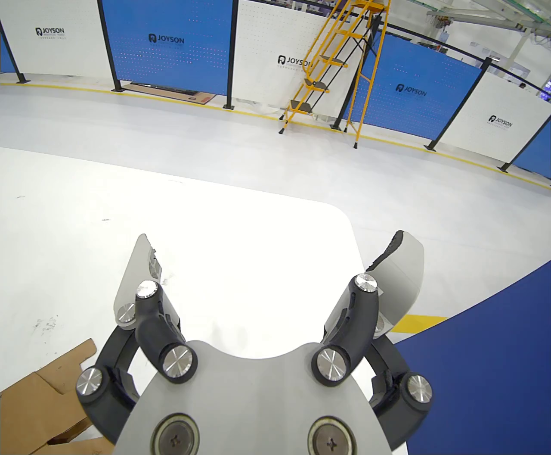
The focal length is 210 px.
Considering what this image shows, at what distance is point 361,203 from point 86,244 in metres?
1.69

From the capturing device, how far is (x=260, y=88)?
241.5 centimetres

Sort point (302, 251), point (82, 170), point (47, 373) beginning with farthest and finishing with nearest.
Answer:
point (82, 170)
point (302, 251)
point (47, 373)

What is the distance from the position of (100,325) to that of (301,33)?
2.77 meters

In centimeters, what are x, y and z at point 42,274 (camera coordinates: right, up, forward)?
(-28.5, -6.9, 25.5)

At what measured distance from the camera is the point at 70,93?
2177 mm

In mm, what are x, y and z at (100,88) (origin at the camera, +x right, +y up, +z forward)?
(-1902, 1572, 2323)

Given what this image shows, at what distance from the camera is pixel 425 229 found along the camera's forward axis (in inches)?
59.86

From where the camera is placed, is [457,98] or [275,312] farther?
[457,98]

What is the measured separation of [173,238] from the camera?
32.5 cm

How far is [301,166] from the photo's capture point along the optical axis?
1856 mm

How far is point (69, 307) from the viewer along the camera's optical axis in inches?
9.30

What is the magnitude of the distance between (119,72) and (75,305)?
10.160 feet

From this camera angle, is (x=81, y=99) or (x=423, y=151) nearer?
(x=81, y=99)

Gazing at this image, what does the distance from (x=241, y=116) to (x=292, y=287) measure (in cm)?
253.3

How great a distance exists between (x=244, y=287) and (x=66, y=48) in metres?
3.45

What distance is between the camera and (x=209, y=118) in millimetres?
2248

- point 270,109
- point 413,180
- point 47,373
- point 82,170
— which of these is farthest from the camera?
point 270,109

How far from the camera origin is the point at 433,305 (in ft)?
3.59

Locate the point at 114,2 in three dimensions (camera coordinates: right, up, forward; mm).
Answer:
(-1465, 2176, 1829)

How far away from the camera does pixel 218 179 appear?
154.4 cm

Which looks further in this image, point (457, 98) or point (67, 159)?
point (457, 98)

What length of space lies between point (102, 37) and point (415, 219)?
354.2 cm
